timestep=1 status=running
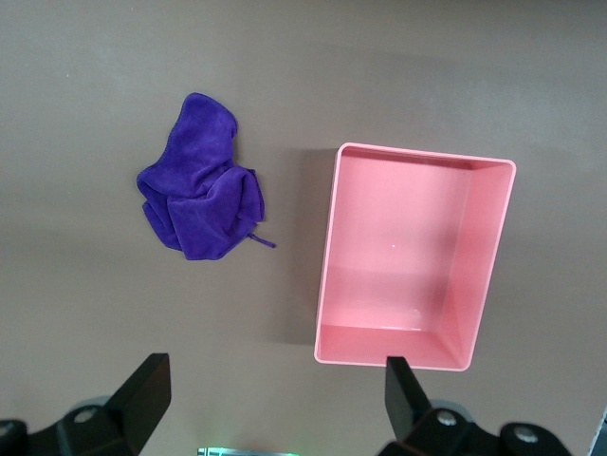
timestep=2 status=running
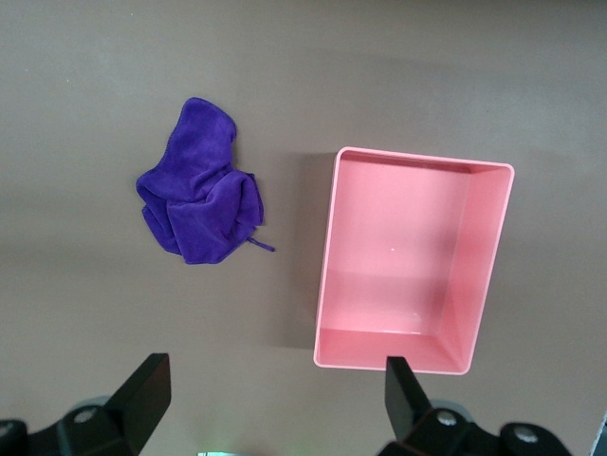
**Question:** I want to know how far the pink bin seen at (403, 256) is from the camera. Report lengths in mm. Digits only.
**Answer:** 612

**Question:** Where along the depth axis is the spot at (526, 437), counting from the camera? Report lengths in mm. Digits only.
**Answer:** 93

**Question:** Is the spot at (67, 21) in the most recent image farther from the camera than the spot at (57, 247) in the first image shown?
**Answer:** No

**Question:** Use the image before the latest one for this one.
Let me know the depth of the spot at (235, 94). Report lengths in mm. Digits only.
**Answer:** 542

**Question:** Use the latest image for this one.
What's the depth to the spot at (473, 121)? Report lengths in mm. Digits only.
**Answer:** 565

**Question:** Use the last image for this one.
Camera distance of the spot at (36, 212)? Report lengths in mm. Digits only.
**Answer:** 572

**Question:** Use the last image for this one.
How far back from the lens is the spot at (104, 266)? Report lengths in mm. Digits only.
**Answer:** 598

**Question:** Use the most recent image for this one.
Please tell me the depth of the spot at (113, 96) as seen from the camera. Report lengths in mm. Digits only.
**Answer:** 537

